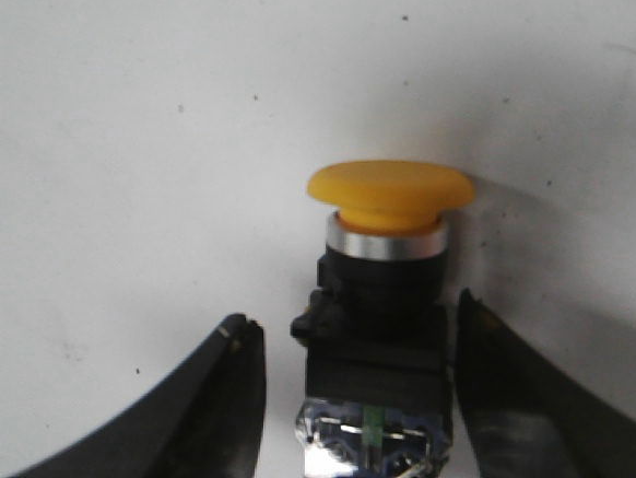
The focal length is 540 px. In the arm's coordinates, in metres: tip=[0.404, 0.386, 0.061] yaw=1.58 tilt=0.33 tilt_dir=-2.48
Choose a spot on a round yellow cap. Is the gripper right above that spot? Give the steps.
Round yellow cap: pixel (385, 198)
Spot straight below the gripper: (360, 350)
Gap right in the image ~ 0.007 m
Gap up in the image ~ 0.033 m
Image right, in the arm's axes = (cos(yaw), sin(yaw)) = (cos(1.58), sin(1.58)) = (-0.009, 1.000)
Image up, in the arm's axes = (-sin(yaw), cos(yaw)) = (-1.000, -0.009)
Move = gap right * image right + gap up * image up = 0.007 * (-0.009, 1.000) + 0.033 * (-1.000, -0.009) = (-0.033, 0.007) m
New position = tip + move = (0.404, 0.386) + (-0.033, 0.007) = (0.371, 0.393) m
Length of the move = sqrt((-0.033)**2 + 0.007**2) = 0.034 m
Lined up (within 0.02 m)? 0.034 >= 0.02, so no
